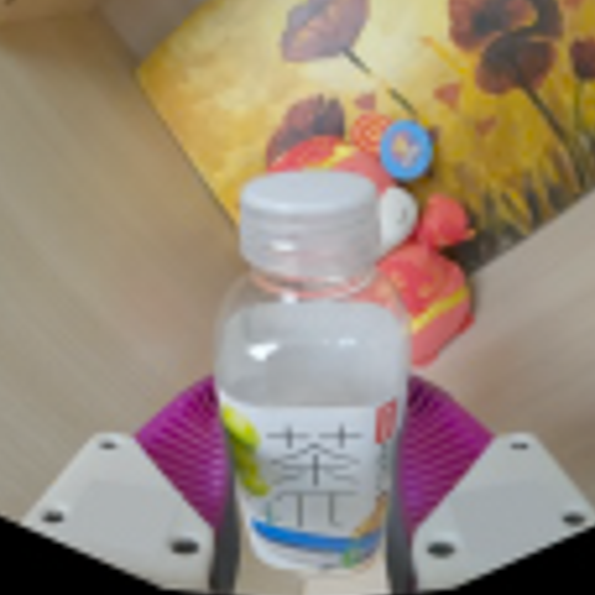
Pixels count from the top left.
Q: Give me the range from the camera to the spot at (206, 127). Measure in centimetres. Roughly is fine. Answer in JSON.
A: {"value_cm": 46}
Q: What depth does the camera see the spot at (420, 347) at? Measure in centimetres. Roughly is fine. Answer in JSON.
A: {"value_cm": 39}
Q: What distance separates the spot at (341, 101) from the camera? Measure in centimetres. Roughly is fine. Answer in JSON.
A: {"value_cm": 41}
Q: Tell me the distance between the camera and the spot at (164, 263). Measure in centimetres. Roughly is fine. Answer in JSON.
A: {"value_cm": 38}
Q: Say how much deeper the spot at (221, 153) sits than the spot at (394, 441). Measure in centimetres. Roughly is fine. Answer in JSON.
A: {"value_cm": 35}
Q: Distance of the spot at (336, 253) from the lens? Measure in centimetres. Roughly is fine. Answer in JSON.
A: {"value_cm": 10}
